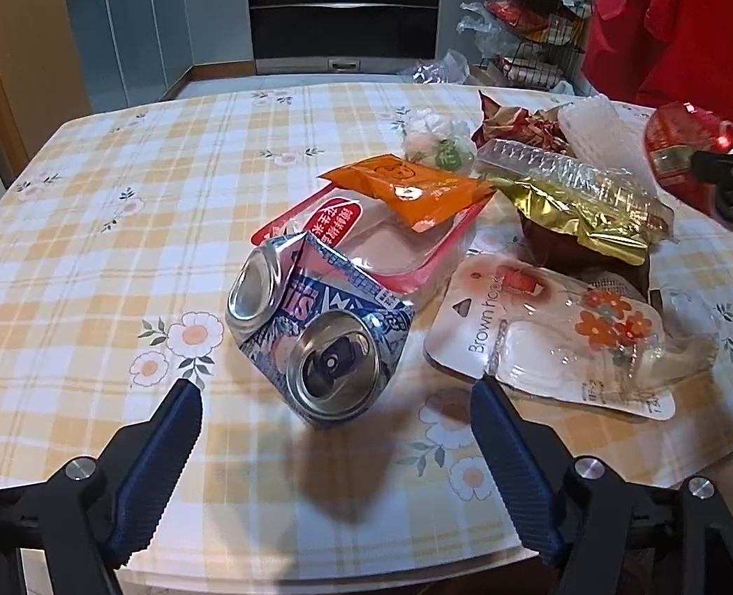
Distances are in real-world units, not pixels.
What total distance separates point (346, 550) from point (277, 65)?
2153 mm

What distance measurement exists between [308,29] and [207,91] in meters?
0.569

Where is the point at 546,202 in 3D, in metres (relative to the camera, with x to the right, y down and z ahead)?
(0.108, -0.054, 0.235)

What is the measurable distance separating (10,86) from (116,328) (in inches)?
30.69

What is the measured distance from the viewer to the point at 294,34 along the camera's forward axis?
1.765m

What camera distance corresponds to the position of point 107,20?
3.255ft

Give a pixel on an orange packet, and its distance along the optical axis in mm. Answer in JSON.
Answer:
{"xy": [406, 188], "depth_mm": 282}

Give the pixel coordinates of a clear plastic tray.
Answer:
(560,167)

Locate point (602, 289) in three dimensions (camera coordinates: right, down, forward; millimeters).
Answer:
(173, -3, 281)

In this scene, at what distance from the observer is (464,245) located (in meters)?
0.327

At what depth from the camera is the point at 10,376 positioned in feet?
0.744

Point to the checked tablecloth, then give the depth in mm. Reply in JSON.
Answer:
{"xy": [92, 251], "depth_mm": 316}

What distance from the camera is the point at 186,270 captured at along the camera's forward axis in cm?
30.7

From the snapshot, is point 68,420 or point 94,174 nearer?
point 68,420

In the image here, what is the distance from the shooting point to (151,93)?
4.664ft

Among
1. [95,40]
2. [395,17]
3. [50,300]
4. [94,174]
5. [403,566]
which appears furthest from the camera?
[395,17]

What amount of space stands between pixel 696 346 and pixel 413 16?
6.584ft

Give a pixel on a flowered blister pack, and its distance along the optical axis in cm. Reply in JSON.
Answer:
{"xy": [560, 335], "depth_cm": 25.0}

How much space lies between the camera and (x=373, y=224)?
30.9cm

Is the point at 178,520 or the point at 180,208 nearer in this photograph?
the point at 178,520

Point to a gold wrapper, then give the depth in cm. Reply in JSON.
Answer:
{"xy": [581, 216], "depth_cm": 22.4}

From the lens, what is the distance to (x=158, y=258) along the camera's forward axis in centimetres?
31.4
